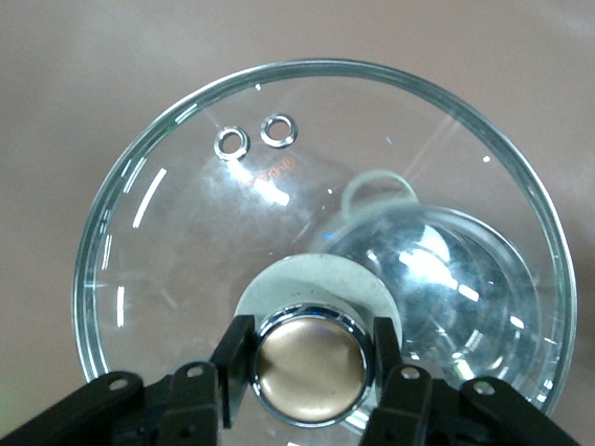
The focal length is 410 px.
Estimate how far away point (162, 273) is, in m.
0.21
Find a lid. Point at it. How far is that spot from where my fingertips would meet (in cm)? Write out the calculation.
Where the fingertips would meet: at (313, 352), depth ≈ 16.4 cm
Lid: at (373, 207), depth ≈ 22.1 cm
Ahead = object depth - fingertip depth = 22.1 - 16.4 = 5.7 cm
Right of the fingertips ≈ 2.9 cm
Down from the fingertips ≈ -5.8 cm
Total distance = sqrt(ahead^2 + right^2 + down^2) = sqrt(5.7^2 + 2.9^2 + (-5.8)^2) = 8.6 cm
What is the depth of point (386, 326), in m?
0.15
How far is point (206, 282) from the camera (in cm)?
21.8
